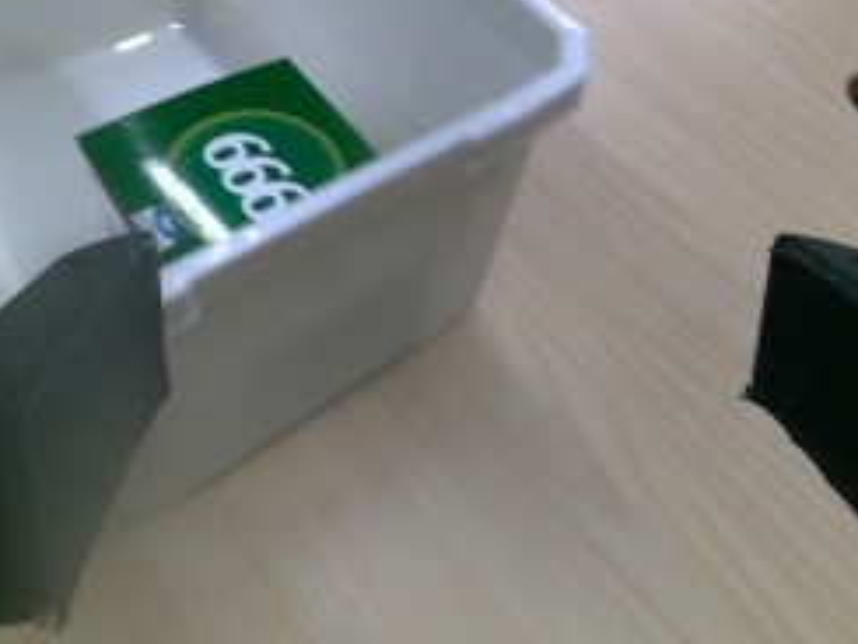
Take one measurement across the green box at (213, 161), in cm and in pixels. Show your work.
True size ≈ 7.4 cm
Endpoints: (114, 202), (338, 112)
Size in the image = √((338 − 114)² + (202 − 112)²) = 241 px
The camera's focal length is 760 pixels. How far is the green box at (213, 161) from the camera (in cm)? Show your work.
Depth = focal length × true size / size in the image = 760 × 7.4 / 241 = 23.3 cm
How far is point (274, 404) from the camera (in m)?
0.236
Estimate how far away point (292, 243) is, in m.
0.161
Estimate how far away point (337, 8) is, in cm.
28.6
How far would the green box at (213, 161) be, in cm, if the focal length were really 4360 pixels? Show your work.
Depth = focal length × true size / size in the image = 4360 × 7.4 / 241 = 133.9 cm
